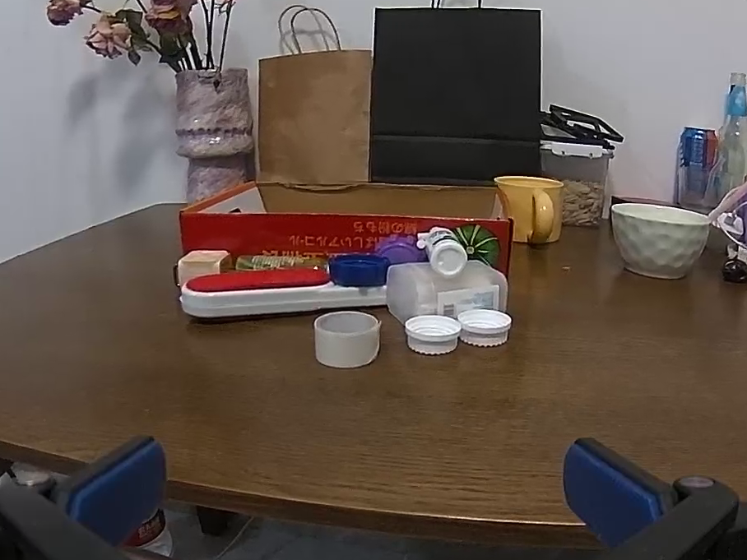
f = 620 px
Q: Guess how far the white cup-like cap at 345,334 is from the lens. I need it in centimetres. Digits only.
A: 41.7
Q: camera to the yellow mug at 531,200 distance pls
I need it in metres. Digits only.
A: 0.751
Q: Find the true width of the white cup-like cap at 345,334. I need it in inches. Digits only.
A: 1.7
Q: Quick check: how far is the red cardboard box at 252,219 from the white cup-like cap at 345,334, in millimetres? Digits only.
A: 220
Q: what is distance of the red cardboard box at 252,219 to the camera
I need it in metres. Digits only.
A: 0.586
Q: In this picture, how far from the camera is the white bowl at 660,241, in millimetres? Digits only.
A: 601
